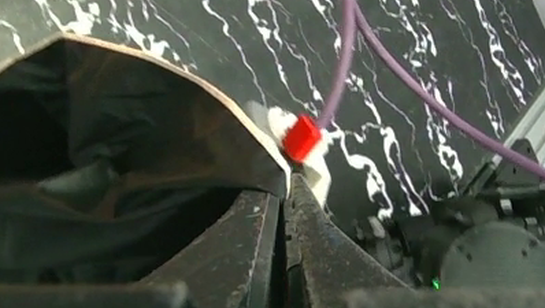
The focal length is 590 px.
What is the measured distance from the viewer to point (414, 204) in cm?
55.5

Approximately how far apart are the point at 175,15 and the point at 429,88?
27.8 centimetres

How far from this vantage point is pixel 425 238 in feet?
1.090

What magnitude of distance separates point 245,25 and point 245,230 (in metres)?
0.369

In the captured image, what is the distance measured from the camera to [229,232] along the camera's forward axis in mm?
99

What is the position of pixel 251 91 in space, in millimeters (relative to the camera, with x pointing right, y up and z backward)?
(-16, 48, -449)

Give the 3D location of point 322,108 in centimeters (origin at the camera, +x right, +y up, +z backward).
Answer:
(4.2, 3.8, -49.1)

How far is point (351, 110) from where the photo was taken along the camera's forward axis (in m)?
0.512

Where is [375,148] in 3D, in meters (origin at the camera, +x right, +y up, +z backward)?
(0.093, 0.006, -0.529)

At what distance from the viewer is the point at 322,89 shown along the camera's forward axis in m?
0.495

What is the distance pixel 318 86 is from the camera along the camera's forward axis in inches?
19.37

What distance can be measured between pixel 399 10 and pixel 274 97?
0.596ft

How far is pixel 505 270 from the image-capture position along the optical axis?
28.0 centimetres

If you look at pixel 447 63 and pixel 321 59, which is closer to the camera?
pixel 321 59

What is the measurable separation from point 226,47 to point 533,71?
1.452 ft

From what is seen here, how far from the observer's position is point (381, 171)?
1.739 feet

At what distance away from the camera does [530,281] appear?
0.918 ft

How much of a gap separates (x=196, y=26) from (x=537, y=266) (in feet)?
0.893

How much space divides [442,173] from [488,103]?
0.113 metres
